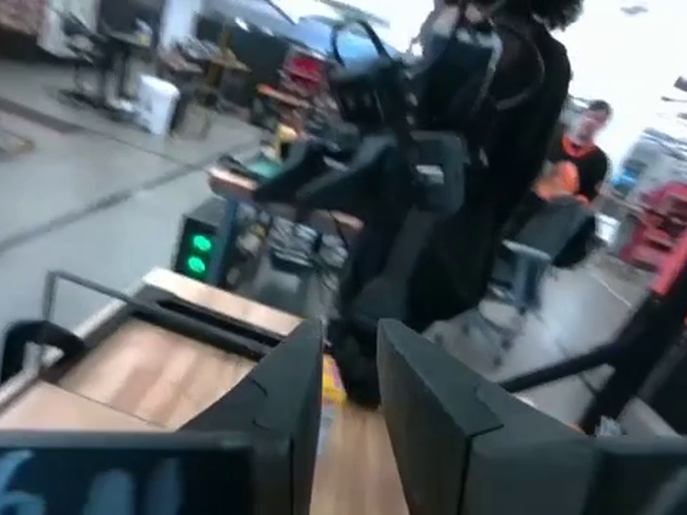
**Which of pixel (294, 341) and pixel (624, 152) is at the front, depth-wise?
A. pixel (624, 152)
B. pixel (294, 341)**
B.

**I need to know which is nearer the camera, pixel (289, 258) or pixel (79, 399).
A. pixel (289, 258)
B. pixel (79, 399)**
B.

**Less than 1.2 meters from the camera: is that where pixel (338, 395) is?
A. No
B. Yes**
B.

**Estimate the distance that separates pixel (624, 152) and pixel (79, 211).
A. 4.80 meters
B. 2.45 meters
C. 1.25 meters**
A.

**How much distance separates the camera from pixel (79, 211)?
A. 1.00 meters
B. 3.02 meters
C. 1.74 meters**
B.

**Looking at this photo, what's the depth of pixel (42, 103)?
A. 7.81 meters
B. 12.67 meters
C. 4.82 meters
D. 2.97 meters**
C.

